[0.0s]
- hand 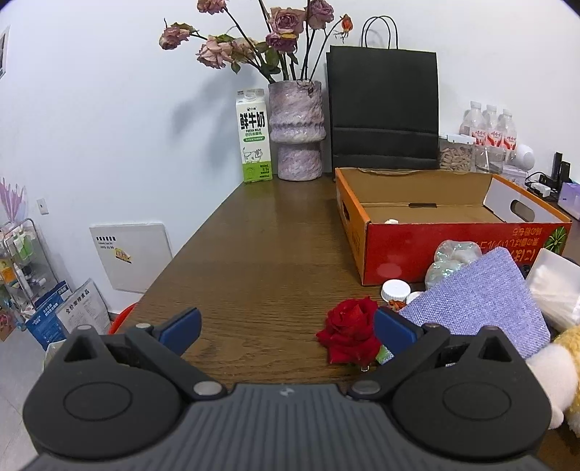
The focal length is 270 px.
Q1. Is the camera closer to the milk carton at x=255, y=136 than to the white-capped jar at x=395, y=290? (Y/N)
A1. N.

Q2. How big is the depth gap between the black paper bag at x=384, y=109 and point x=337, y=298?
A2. 26.5 cm.

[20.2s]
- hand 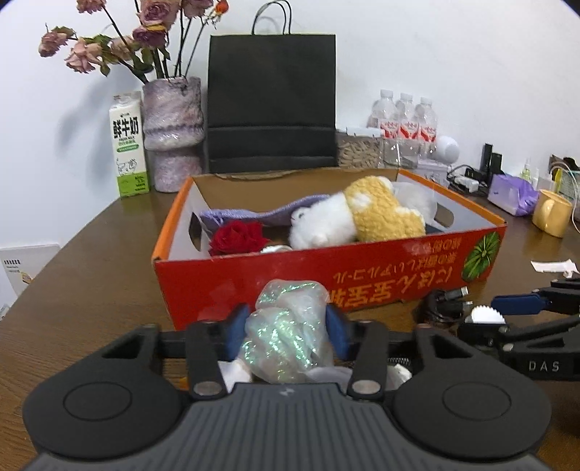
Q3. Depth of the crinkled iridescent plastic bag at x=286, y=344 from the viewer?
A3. 12.3 cm.

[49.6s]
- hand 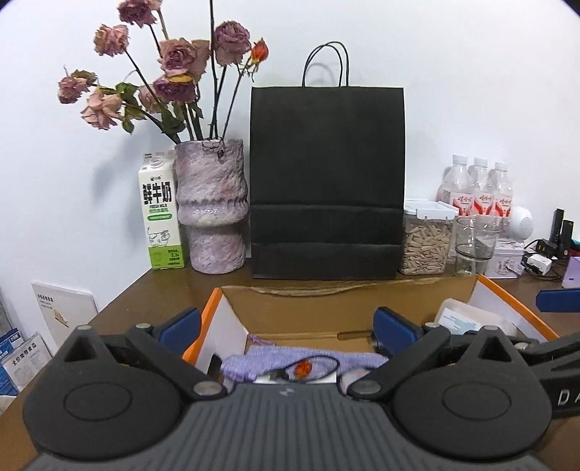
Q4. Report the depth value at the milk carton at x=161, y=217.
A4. 47.7 cm.

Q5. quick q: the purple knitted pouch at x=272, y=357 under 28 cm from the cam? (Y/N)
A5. Y.

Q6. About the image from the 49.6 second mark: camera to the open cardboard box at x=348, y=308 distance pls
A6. 29.5 cm.

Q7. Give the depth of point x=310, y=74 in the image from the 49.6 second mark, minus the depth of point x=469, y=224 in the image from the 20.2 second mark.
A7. 19.1 cm.

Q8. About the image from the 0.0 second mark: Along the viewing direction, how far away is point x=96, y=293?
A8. 112.2 cm.

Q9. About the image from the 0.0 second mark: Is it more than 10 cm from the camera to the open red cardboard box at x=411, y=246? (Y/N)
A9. Y.

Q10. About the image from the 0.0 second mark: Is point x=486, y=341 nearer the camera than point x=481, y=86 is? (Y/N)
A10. Y.

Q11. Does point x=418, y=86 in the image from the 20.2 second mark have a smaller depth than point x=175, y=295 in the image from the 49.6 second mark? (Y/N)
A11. N.

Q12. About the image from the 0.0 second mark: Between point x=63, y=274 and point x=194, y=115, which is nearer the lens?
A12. Point x=194, y=115.

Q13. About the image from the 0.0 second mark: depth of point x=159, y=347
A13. 7.7 cm.

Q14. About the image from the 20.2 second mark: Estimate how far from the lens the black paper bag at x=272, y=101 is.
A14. 47.3 cm.

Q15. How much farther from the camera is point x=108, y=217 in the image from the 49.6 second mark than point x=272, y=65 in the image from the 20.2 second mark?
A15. 15.8 cm.

